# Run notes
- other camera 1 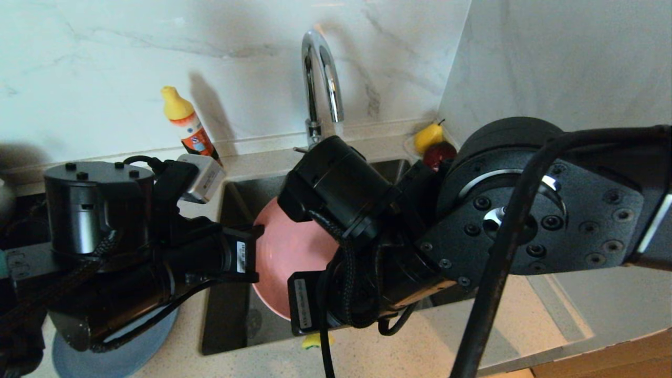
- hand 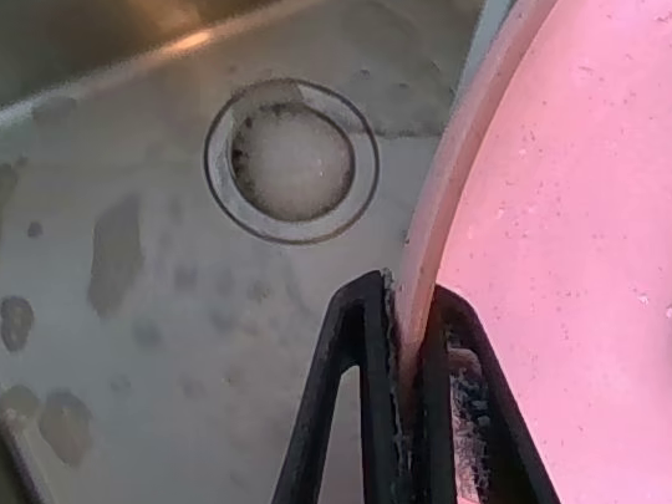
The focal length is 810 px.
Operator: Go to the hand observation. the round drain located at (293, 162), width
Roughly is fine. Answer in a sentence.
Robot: From the image, the width of the round drain located at (293, 162) is estimated at 12 centimeters.
